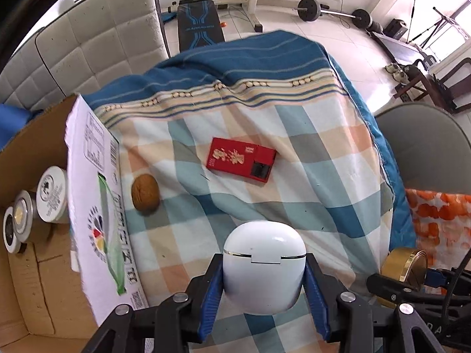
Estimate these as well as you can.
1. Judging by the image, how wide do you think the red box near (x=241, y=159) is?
0.037 metres
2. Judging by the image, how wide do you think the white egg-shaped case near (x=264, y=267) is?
0.042 metres
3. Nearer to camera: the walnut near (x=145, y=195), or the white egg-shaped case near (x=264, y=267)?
the white egg-shaped case
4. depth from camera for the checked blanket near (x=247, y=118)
0.216 metres
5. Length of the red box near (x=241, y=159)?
0.071 metres
